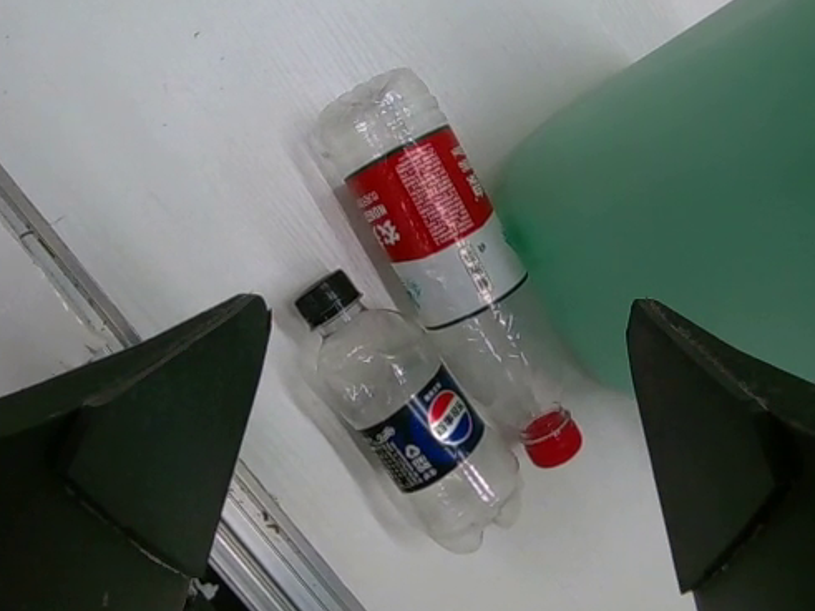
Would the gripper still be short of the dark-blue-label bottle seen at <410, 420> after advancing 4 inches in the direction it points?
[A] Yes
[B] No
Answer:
[B]
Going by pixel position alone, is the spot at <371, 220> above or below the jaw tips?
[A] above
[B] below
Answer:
[A]
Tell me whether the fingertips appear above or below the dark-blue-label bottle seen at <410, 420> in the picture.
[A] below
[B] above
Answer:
[B]
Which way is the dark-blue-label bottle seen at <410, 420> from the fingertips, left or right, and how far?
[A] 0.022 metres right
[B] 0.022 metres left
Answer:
[B]
